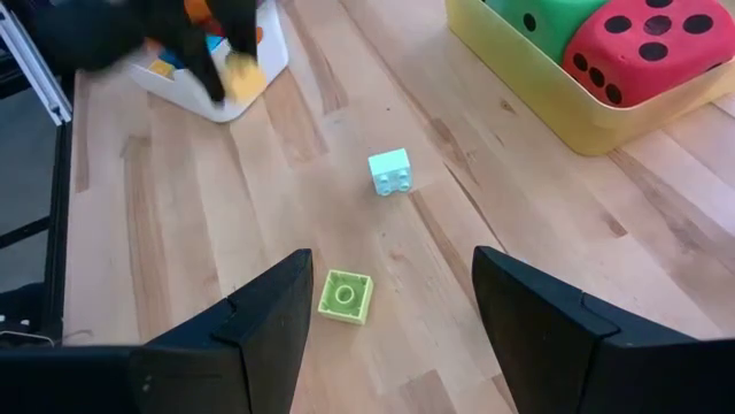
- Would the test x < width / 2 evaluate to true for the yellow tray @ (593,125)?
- No
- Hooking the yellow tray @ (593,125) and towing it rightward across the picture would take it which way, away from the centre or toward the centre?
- Away from the centre
